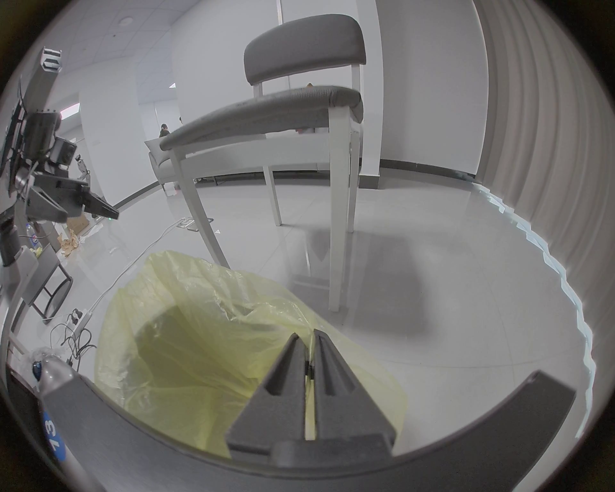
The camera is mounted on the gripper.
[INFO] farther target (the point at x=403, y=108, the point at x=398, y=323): The point at x=403, y=108.
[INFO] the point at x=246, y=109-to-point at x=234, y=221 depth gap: 698mm.
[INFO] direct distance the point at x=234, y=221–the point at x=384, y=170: 1445mm.
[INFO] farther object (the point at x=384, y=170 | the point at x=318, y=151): The point at x=384, y=170.
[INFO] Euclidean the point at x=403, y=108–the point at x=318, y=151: 1707mm.
